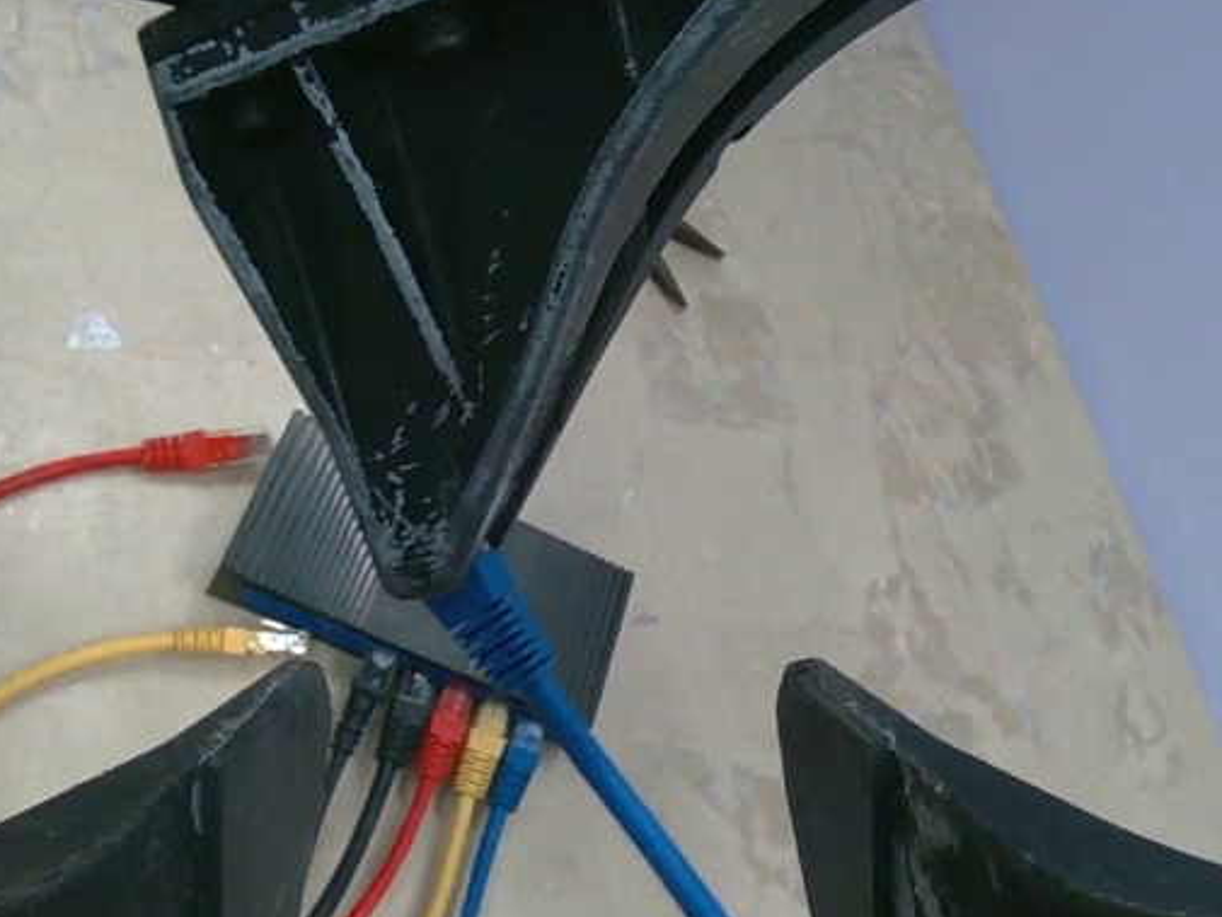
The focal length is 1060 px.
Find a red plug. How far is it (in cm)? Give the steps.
Position in the image: (458, 698)
Edges: (430, 783), (463, 684)
Span in pixels = √((463 - 430)² + (783 - 684)²) = 104 px
Actual span ≈ 3.5 cm
Depth = focal length · actual span / span in pixels = 1060 · 3.5 / 104 = 35.7 cm
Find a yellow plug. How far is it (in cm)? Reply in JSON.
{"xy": [492, 753], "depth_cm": 36.5}
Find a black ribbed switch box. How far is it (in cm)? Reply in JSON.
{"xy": [294, 577], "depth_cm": 34.6}
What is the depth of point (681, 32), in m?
0.111
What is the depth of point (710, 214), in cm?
52.7
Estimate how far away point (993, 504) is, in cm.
54.5
